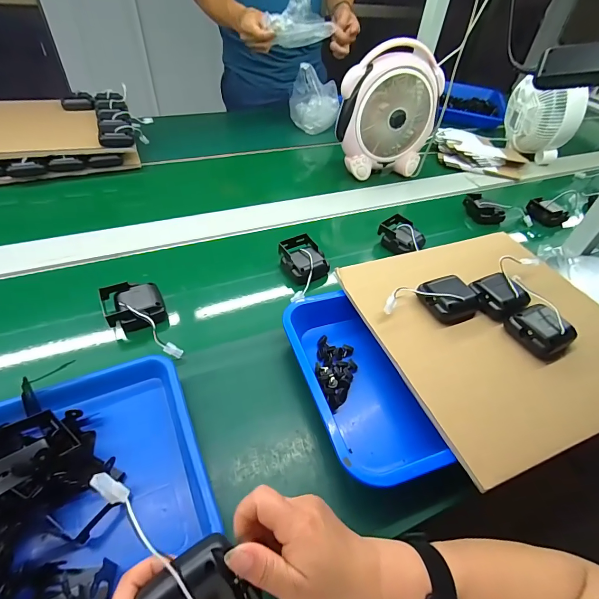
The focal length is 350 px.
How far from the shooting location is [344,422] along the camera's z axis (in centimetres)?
43.2

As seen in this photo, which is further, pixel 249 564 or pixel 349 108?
pixel 349 108

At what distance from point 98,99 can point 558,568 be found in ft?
3.996

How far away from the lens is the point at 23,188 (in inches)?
29.75

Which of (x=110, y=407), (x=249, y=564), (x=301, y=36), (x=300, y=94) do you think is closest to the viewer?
(x=249, y=564)

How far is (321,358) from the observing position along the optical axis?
1.597ft

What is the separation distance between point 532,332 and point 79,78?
2.494 metres

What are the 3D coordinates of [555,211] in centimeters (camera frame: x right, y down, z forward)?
(59.1, -20.3, 81.0)

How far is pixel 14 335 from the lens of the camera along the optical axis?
49.0cm

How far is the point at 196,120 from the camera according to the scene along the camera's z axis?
995mm

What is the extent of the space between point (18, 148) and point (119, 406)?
64.0cm

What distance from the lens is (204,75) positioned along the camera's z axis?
1989 millimetres

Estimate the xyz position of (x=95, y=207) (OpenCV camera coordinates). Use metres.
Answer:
(-0.487, -0.219, 0.835)

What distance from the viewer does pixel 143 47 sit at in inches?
71.47

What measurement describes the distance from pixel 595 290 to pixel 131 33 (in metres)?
2.242

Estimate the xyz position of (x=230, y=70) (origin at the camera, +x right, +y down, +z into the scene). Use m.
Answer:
(-0.229, -0.765, 1.172)

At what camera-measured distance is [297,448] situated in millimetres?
406

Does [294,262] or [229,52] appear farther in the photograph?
[229,52]

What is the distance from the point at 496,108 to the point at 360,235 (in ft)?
2.706

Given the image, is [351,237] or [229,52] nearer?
[351,237]

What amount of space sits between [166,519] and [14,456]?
0.150 metres

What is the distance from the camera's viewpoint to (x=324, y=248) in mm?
1056

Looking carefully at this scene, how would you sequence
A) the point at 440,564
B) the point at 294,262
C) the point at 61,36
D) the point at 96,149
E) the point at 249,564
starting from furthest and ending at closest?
the point at 61,36, the point at 96,149, the point at 294,262, the point at 440,564, the point at 249,564
